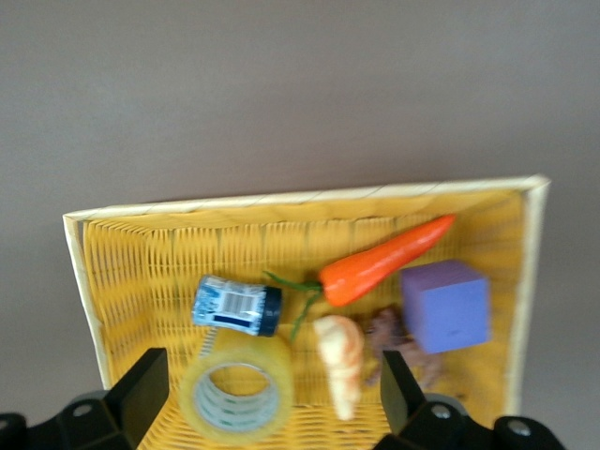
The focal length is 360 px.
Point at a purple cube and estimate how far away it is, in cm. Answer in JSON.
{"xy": [447, 305], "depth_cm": 31.7}
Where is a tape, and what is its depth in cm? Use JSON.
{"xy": [236, 396], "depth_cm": 40.6}
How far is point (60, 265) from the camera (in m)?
0.365
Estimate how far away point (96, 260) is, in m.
0.309
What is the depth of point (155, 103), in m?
0.330
